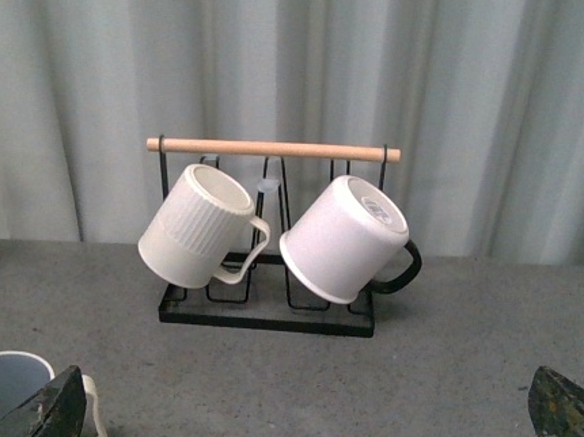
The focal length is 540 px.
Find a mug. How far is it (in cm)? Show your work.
Location: (352, 231)
Opposite edges: (315, 293), (396, 205)
Apparent span = sqrt((396 - 315)^2 + (293 - 205)^2) = 120 px
Actual span ≈ 11.2 cm
Distance from the camera = focal length * actual span / apparent span = 540 * 11.2 / 120 = 50.4 cm
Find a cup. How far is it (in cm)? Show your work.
Location: (207, 211)
Opposite edges: (175, 284), (240, 184)
Apparent span = sqrt((240 - 175)^2 + (284 - 184)^2) = 119 px
Actual span ≈ 11.6 cm
Distance from the camera = focal length * actual span / apparent span = 540 * 11.6 / 119 = 52.6 cm
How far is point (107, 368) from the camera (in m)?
0.510
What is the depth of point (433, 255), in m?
0.717
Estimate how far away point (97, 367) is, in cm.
51.2
